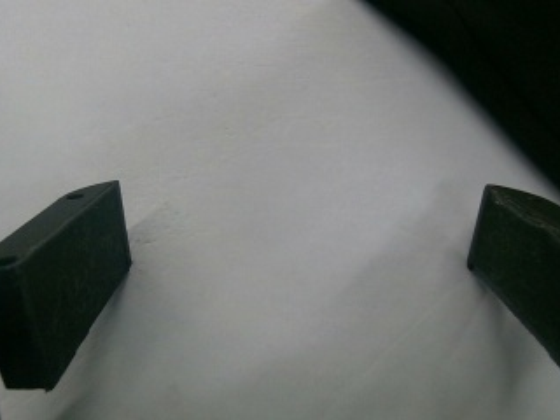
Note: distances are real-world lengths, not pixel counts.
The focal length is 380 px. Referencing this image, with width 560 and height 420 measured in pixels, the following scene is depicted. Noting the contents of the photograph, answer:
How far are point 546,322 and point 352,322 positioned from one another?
0.134 ft

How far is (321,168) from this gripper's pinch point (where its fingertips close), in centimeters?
1.9

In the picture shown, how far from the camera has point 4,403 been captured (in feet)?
0.253

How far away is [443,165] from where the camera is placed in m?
0.116

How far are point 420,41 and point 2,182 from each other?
0.144 metres

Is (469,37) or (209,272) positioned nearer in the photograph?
(209,272)

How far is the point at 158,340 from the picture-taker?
91mm

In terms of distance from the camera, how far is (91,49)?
0.128 m

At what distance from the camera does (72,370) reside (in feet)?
0.285

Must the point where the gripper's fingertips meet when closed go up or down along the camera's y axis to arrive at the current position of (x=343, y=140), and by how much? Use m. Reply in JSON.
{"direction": "up", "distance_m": 0.028}

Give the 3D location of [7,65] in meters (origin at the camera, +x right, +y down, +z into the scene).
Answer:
(-0.091, -0.048, 0.123)

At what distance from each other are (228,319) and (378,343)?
0.038 meters

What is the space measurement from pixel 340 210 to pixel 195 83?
0.210 feet

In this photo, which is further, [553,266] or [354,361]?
[354,361]

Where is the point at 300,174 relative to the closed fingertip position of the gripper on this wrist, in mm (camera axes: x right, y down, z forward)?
(-3, -17, 0)

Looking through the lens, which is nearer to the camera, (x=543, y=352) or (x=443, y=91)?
(x=543, y=352)

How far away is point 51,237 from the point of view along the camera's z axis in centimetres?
6.4

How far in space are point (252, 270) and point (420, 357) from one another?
0.153 ft

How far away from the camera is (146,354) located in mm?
89

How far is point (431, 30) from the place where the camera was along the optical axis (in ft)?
0.455

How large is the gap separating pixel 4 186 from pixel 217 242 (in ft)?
0.209

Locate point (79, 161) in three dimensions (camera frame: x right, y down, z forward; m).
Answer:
(-0.059, -0.014, 0.110)

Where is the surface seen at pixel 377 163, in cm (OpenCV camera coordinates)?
(2.9, -1.4, 11.6)

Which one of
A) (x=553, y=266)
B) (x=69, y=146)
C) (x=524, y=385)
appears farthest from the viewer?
(x=69, y=146)

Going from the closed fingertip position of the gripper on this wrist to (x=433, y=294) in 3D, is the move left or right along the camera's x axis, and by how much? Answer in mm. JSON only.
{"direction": "right", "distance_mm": 31}

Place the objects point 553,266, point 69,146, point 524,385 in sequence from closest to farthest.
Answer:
point 553,266 → point 524,385 → point 69,146

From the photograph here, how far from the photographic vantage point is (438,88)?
0.129 meters
